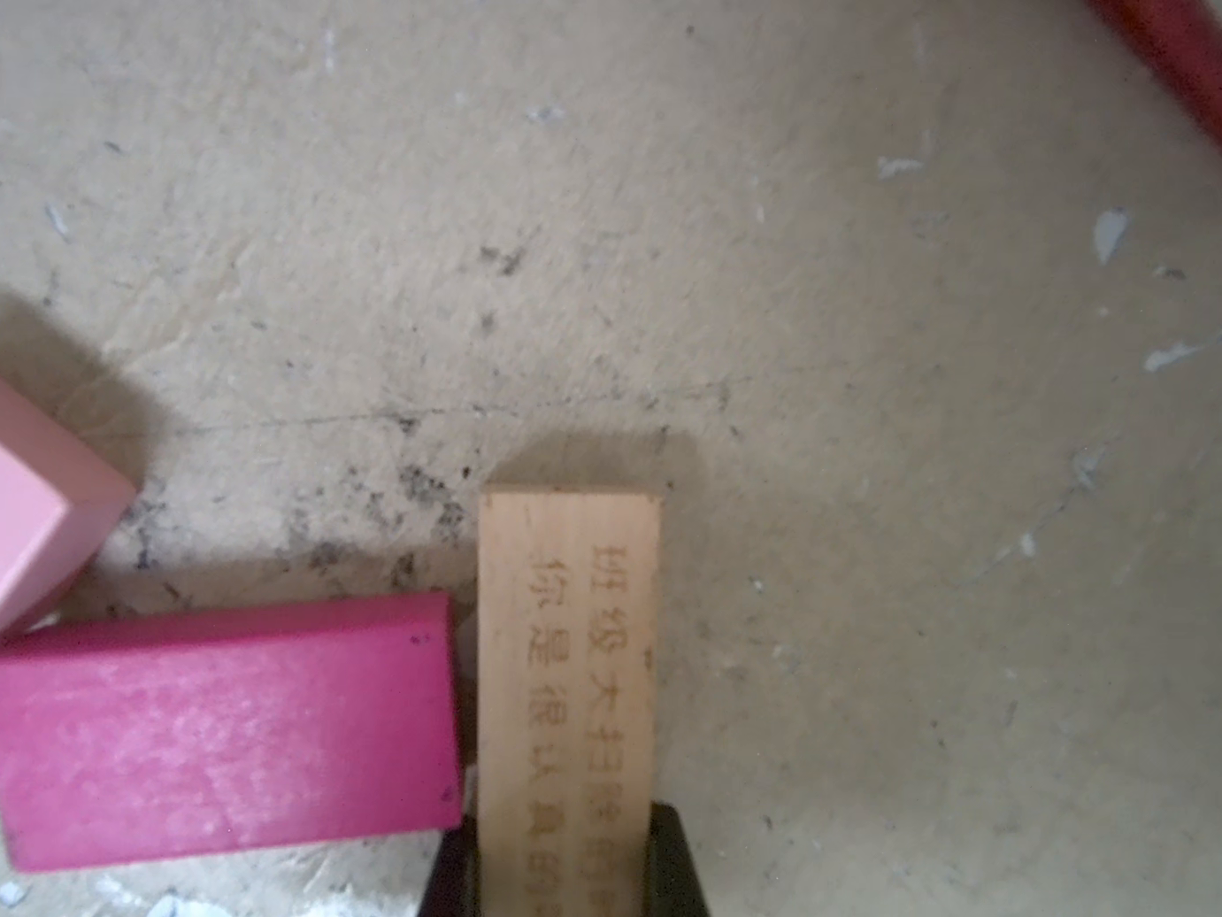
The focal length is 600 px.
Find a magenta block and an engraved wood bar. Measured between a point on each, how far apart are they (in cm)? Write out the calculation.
Magenta block: pixel (219, 728), depth ~ 7.9 cm
Engraved wood bar: pixel (569, 646), depth ~ 8.1 cm
Difference in the image plane ~ 4.8 cm
Depth difference = 8.1 - 7.9 = 0.2 cm
Straight-line distance = sqrt(difference in the image plane**2 + depth difference**2) = sqrt(4.8**2 + 0.2**2) = 4.8 cm
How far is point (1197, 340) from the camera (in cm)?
9.9
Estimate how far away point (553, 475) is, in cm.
9.3
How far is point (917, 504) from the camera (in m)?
0.098
